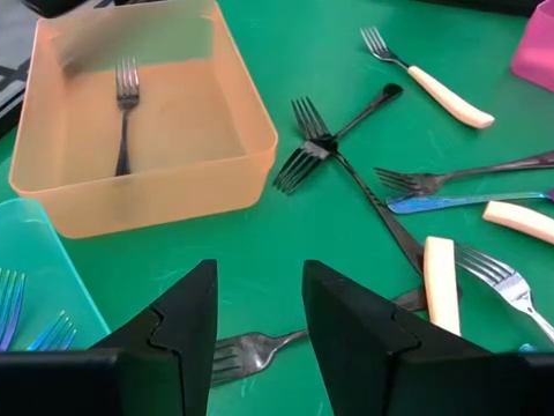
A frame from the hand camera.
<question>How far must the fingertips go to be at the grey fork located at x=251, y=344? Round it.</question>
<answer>15 centimeters</answer>
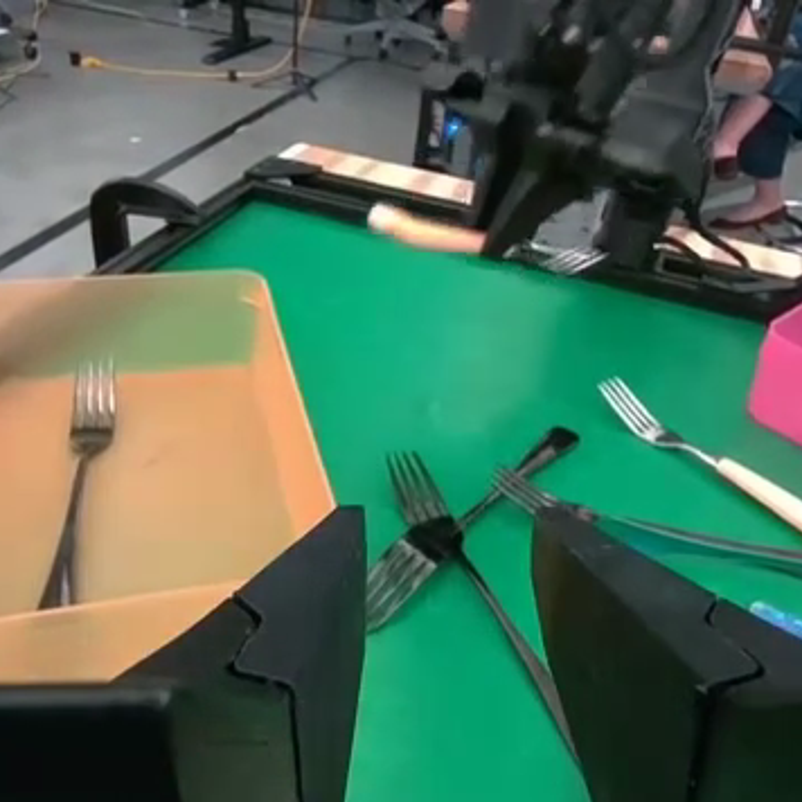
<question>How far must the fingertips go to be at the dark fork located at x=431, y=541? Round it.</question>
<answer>27 centimeters</answer>
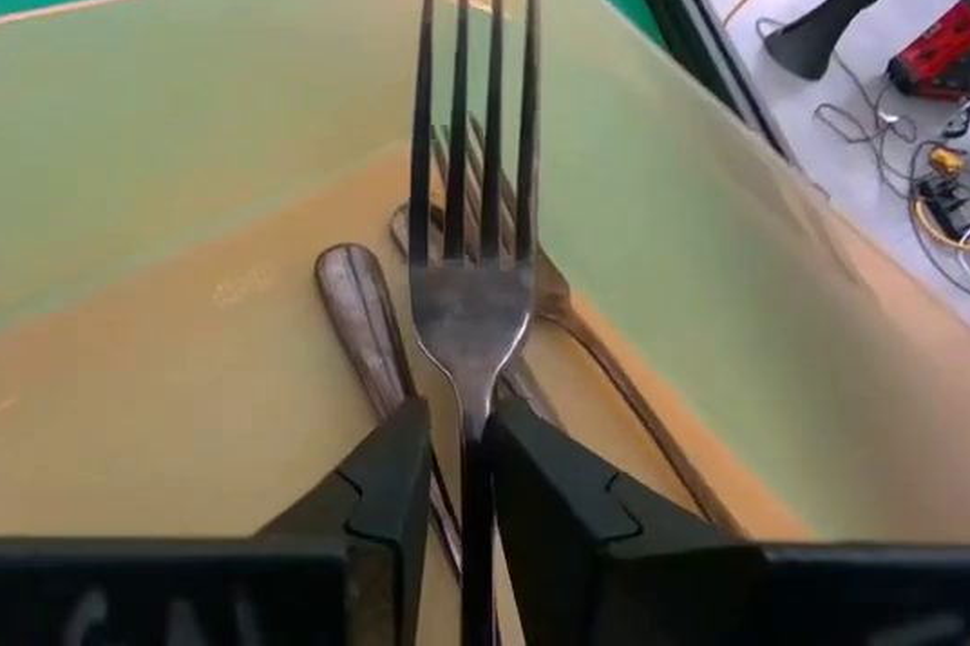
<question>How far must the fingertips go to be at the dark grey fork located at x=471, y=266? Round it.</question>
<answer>3 centimeters</answer>
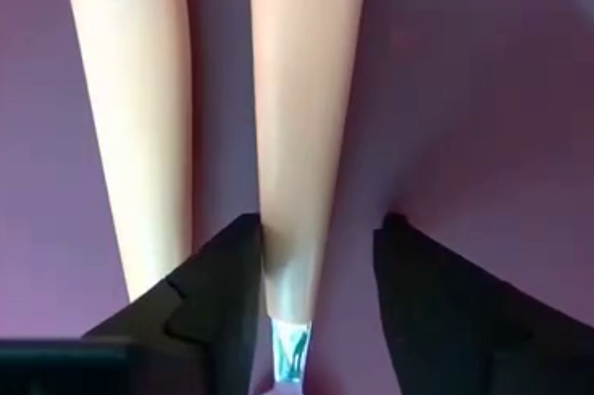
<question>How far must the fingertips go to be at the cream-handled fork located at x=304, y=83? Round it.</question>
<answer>3 centimeters</answer>
